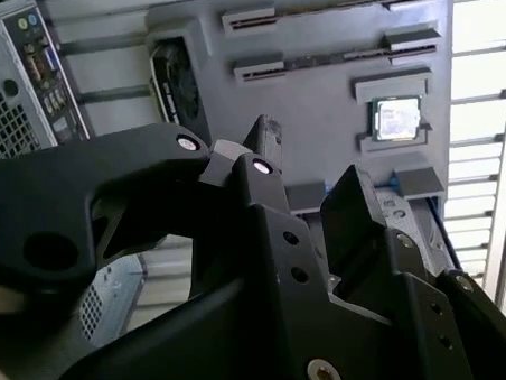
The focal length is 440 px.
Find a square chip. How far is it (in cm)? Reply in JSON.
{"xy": [395, 117], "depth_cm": 34.0}
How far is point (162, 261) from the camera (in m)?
0.442
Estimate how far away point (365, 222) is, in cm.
12.3
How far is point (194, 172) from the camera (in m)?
0.102
